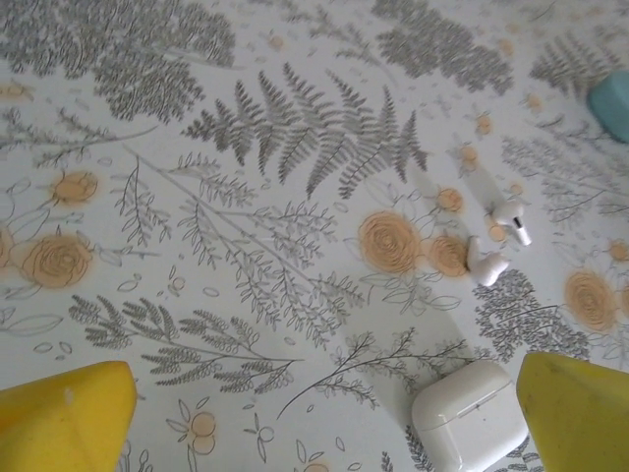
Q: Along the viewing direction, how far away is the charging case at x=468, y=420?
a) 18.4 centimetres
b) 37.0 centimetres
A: a)
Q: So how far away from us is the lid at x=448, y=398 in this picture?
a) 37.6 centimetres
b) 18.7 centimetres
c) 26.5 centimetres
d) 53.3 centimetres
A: b)
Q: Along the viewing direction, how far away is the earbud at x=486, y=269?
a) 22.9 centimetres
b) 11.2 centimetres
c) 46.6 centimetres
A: a)
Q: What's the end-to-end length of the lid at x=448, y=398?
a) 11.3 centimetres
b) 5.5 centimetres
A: b)
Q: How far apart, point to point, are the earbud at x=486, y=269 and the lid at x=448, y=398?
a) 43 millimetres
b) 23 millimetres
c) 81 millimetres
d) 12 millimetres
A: c)
